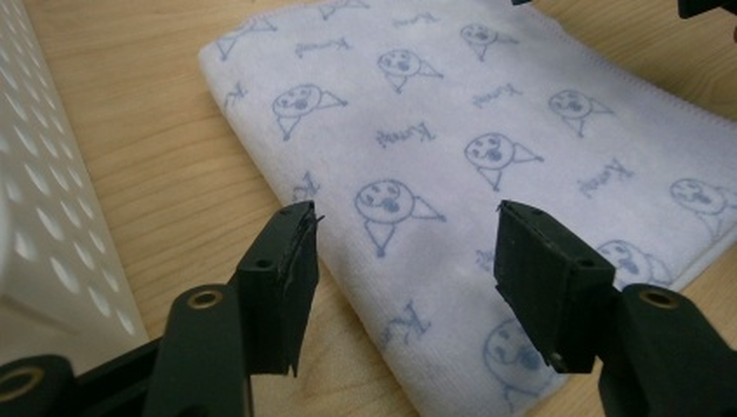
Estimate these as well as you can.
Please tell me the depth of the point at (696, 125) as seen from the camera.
about 16.0 cm

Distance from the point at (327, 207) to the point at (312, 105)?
about 4.8 cm

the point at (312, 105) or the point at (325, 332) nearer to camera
the point at (325, 332)

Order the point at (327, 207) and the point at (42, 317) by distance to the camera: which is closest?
the point at (42, 317)

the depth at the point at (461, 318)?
about 10.9 cm

